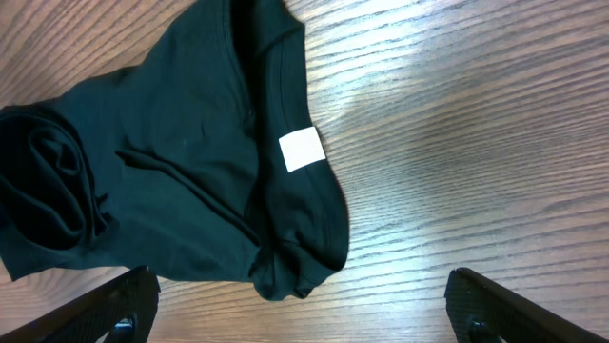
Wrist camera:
Quick one: is the gripper right or left of the black fabric at x=147, y=181 in the frame? Return JSON.
Answer: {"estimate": "right"}
In the frame, is the black fabric at x=147, y=181 to the right or to the left of the white tag? Return JSON.
Answer: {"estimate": "left"}
In the direction the gripper is pointing, would moving 0.08 m leave the fingertips short of the black fabric at x=147, y=181? Return JSON.
Answer: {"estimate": true}
Would the fingertips end up short of the white tag if the gripper moved forward exactly 0.1 m? Return JSON.
Answer: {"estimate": true}
